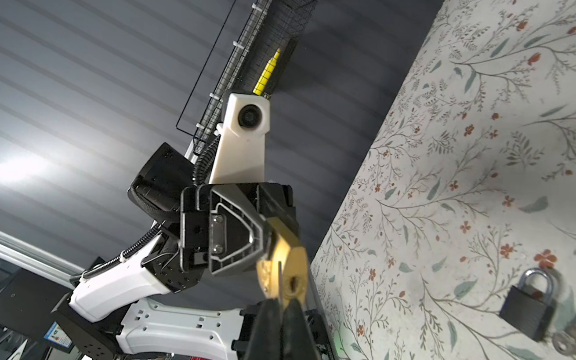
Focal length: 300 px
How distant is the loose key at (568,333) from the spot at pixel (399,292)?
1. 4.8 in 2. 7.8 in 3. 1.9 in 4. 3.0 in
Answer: 2
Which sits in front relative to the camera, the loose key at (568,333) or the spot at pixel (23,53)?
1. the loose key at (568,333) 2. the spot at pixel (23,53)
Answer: 1
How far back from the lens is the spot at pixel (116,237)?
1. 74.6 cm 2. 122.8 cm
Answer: 1
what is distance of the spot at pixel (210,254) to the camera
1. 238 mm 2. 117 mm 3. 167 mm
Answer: 1
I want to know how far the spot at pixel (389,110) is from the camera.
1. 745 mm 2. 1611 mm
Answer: 1
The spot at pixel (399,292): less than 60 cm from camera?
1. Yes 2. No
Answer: 1
